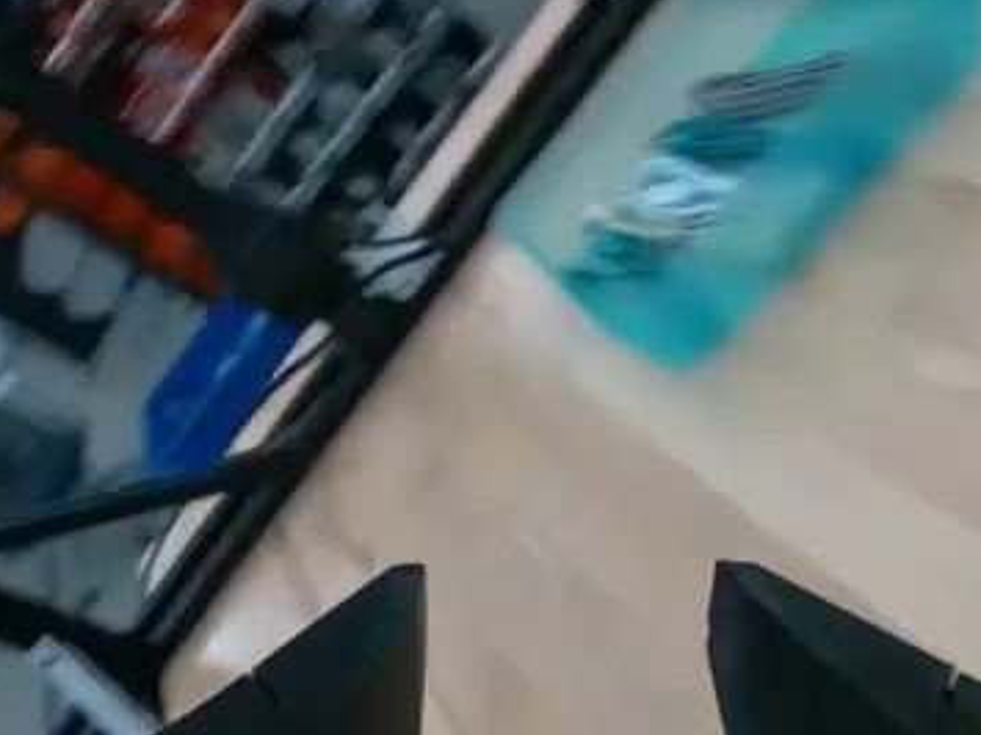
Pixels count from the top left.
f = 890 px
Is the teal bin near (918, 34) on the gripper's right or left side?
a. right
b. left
a
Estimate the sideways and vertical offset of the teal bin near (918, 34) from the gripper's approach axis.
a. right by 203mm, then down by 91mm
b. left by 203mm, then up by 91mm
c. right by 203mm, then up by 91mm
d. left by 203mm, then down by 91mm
c
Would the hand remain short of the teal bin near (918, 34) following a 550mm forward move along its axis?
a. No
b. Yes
a
